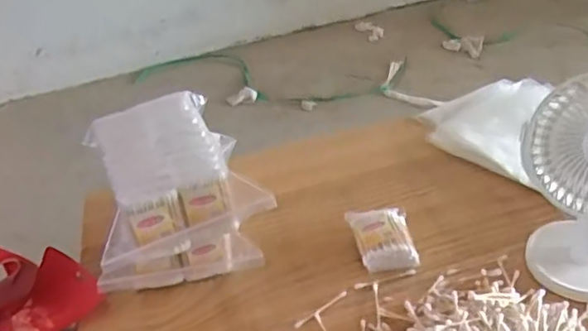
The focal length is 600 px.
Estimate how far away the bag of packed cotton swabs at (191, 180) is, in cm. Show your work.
Opposite edges: (179, 91), (179, 282)
True size ≈ 22.9 cm
Size in pixels = 282 − 91 = 191 px
Depth = focal length × true size / size in pixels = 600 × 22.9 / 191 = 71.9 cm
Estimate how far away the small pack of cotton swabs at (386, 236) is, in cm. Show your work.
Opposite edges: (372, 210), (392, 270)
True size ≈ 7.3 cm
Size in pixels = √((392 − 372)² + (270 − 210)²) = 63 px
Depth = focal length × true size / size in pixels = 600 × 7.3 / 63 = 69.5 cm
